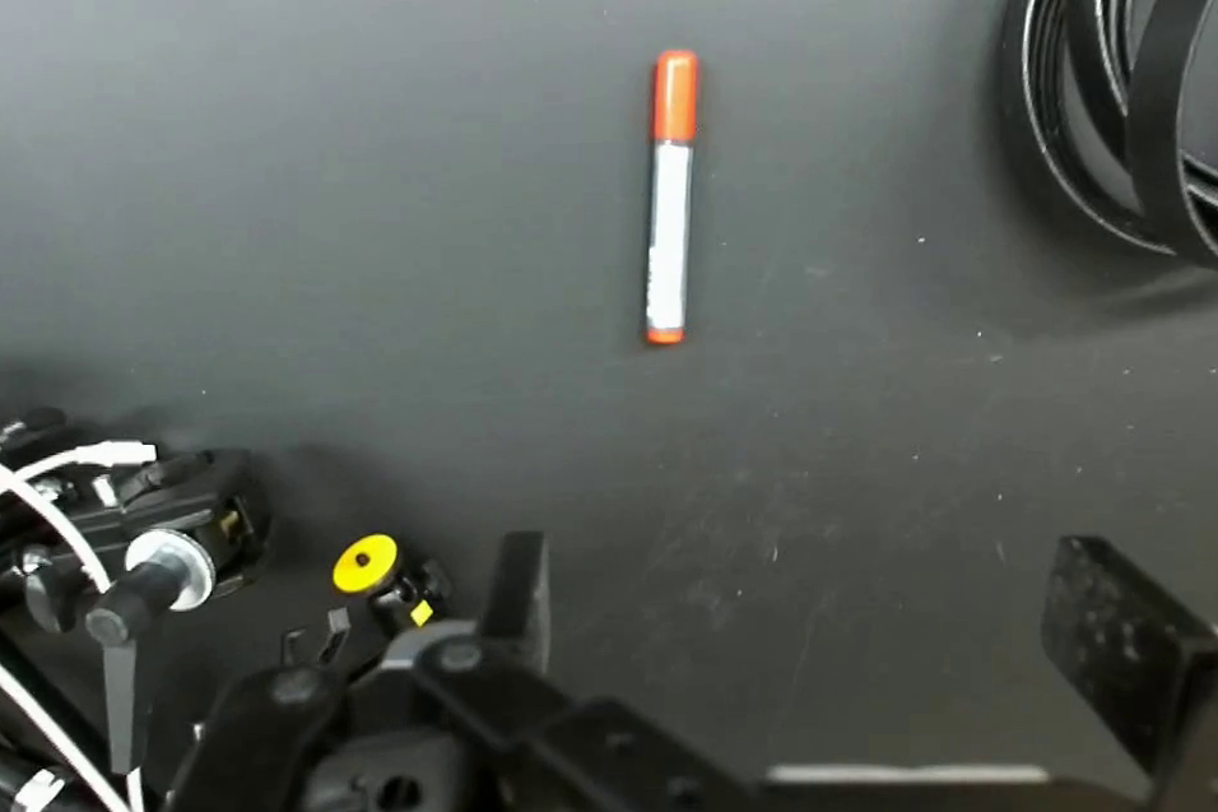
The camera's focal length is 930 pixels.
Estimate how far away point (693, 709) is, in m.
0.546
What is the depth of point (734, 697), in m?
0.546
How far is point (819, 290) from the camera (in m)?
0.465
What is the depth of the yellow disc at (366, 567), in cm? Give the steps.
Physical size ≈ 3.5 cm
Opposite edges: (342, 593), (394, 540)
Size in pixels = √((394 - 342)² + (593 - 540)²) = 74 px
Depth = focal length · physical size / size in pixels = 930 · 3.5 / 74 = 44.0 cm
